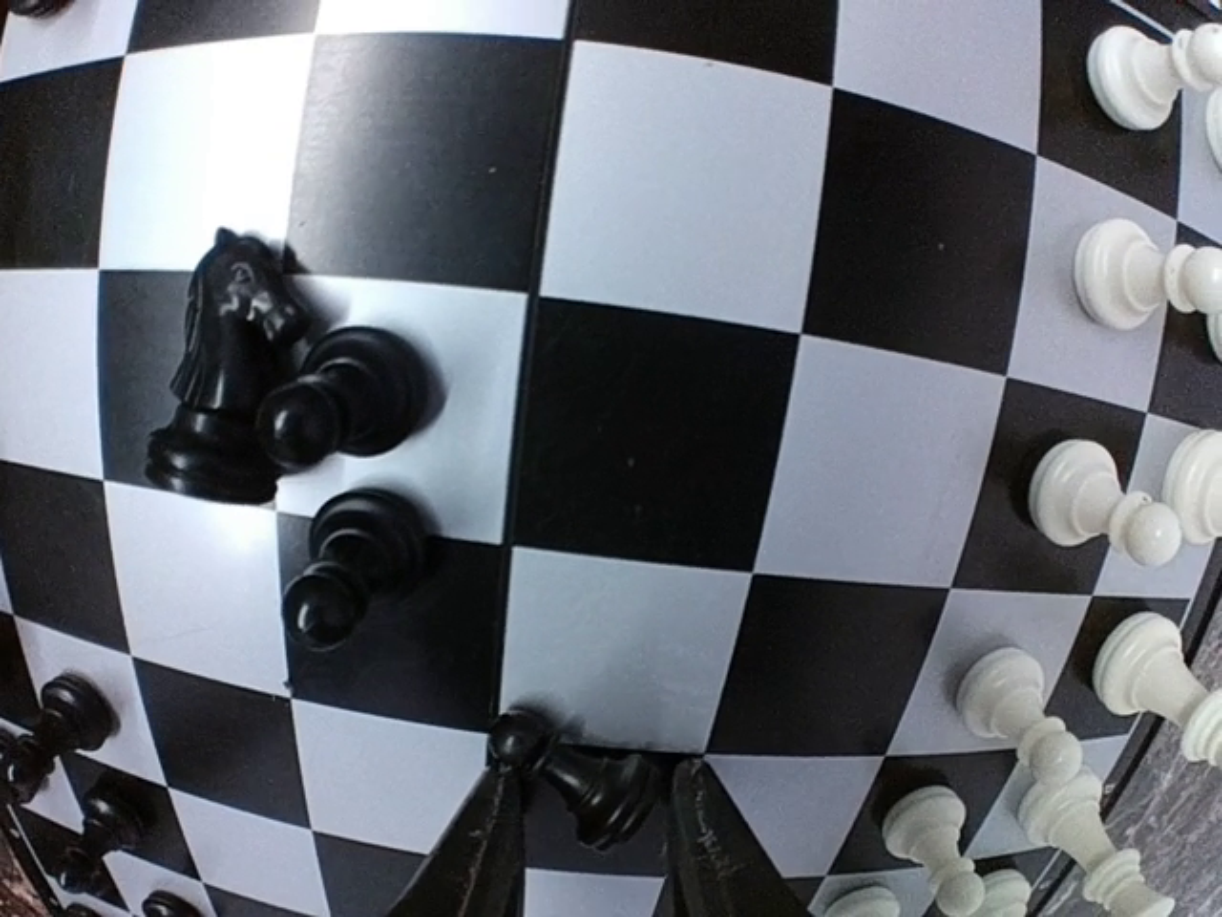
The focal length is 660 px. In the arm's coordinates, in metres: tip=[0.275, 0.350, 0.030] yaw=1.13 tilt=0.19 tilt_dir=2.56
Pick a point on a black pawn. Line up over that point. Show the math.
Black pawn: at (608, 793)
Going straight down, the gripper lands at: (595, 792)
Offset right in the picture ≈ 0.002 m
Offset up in the picture ≈ 0.007 m
Picture right, in the arm's axes = (cos(yaw), sin(yaw)) = (cos(1.13), sin(1.13)) = (0.427, 0.904)
Picture up, in the arm's axes = (-sin(yaw), cos(yaw)) = (-0.904, 0.427)
Move = offset right × picture right + offset up × picture up = 0.002 × (0.427, 0.904) + 0.007 × (-0.904, 0.427) = (-0.005, 0.005) m
Target = tip + move = (0.275, 0.350) + (-0.005, 0.005) = (0.270, 0.355) m
Length of the move = √((-0.005)² + 0.005²) = 0.007 m
Lined up to begin with (within 0.02 m)? 0.007 < 0.02, so yes
